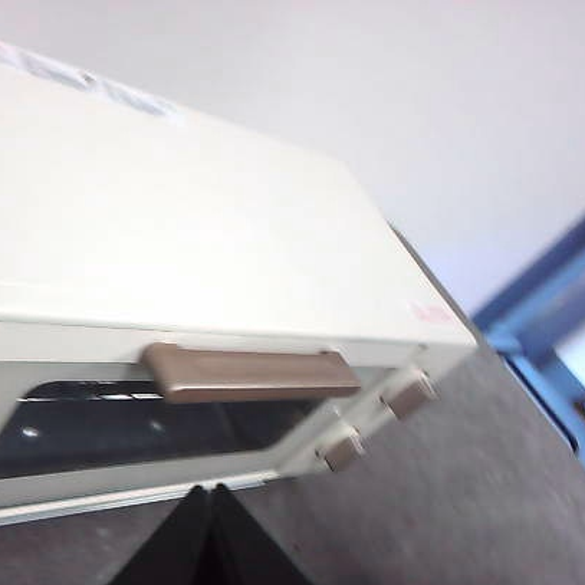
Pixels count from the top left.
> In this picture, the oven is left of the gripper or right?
left
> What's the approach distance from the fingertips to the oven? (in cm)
20.4
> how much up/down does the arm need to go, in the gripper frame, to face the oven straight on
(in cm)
0.7 up
